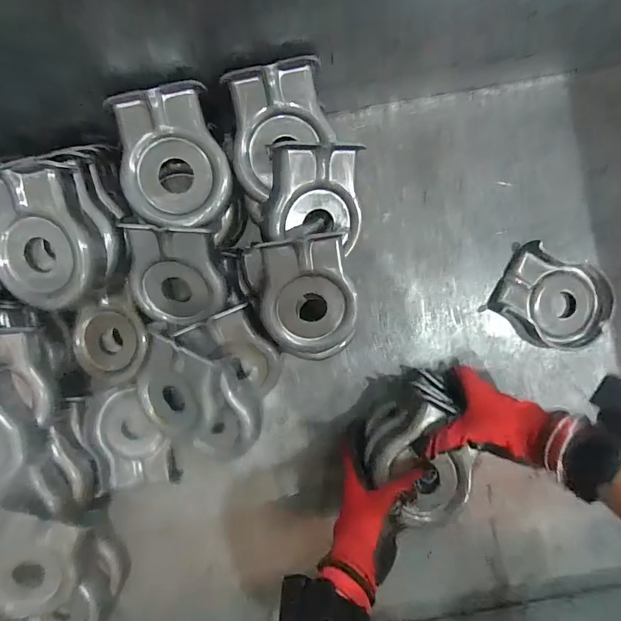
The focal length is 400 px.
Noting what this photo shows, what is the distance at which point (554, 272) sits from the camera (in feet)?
1.543

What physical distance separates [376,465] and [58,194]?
0.384m

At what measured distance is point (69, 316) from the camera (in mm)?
451

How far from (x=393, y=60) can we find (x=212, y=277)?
1.076 feet

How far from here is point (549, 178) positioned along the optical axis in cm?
47.9

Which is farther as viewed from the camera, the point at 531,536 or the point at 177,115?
the point at 531,536

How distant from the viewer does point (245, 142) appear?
1.190ft

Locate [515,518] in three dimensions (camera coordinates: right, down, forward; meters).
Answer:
(0.248, 0.252, 0.486)

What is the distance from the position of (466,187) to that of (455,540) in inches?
16.92

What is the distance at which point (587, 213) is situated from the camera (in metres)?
0.475

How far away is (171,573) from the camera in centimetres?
49.1

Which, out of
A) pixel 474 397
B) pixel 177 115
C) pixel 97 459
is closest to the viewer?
pixel 177 115

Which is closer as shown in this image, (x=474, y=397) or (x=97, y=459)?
(x=474, y=397)

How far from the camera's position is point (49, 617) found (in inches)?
18.00

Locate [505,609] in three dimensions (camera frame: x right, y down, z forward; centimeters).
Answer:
(23.4, 35.9, 48.1)

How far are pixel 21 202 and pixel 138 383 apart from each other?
0.206 m

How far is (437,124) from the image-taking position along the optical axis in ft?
1.550

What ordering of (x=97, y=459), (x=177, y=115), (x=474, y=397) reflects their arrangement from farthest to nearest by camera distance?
1. (x=97, y=459)
2. (x=474, y=397)
3. (x=177, y=115)

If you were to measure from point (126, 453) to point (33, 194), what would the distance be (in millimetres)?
303

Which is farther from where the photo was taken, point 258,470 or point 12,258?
point 258,470

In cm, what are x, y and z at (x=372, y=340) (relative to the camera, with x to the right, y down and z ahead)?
(7.5, 3.6, 48.5)

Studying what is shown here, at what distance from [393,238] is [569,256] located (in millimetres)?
212

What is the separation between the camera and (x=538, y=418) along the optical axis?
370mm
